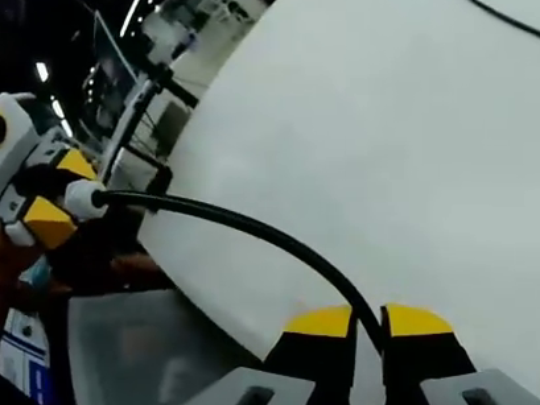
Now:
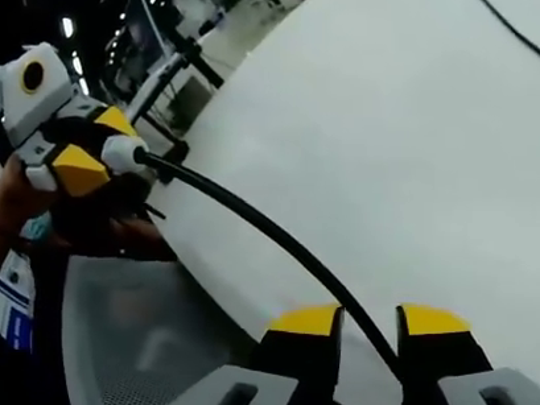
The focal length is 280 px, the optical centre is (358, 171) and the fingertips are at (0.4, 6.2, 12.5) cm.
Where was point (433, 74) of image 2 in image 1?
[400, 59]
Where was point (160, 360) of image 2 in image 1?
[177, 391]
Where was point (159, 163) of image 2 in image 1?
[135, 196]
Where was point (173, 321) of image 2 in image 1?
[183, 351]
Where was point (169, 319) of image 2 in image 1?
[177, 350]
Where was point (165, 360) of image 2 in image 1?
[179, 391]
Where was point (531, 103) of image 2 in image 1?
[508, 74]
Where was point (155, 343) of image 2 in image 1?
[167, 375]
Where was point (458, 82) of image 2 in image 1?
[427, 64]
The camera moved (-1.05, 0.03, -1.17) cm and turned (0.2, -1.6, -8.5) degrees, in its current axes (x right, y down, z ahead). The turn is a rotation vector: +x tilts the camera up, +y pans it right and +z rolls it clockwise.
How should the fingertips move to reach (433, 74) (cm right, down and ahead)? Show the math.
Match in image 1: (400, 59)
Lens distortion: small
Corrected for the turn = (400, 59) rotated by (-0.2, 1.6, 8.5) degrees = (424, 68)
Parallax in x = 424 − 433 = -9 px, too small to triangulate
Estimated depth ≈ 29.7 cm
Right of the camera ≈ 8.6 cm
Down from the camera ≈ -11.1 cm
Offset = (right, down, depth) − fingertips = (8.6, -11.1, 29.7) − (0.4, 6.2, 12.5) = (8.2, -17.3, 17.2) cm
Is that point where the fingertips would close? no
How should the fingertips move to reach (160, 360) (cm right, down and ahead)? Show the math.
Match in image 1: (177, 391)
Lens distortion: too large to triangulate
Estimated depth ≈ 16.8 cm
Right of the camera ≈ -18.8 cm
Down from the camera ≈ 18.0 cm
Offset = (right, down, depth) − fingertips = (-18.8, 18.0, 16.8) − (0.4, 6.2, 12.5) = (-19.2, 11.8, 4.3) cm
Is that point where the fingertips would close? no
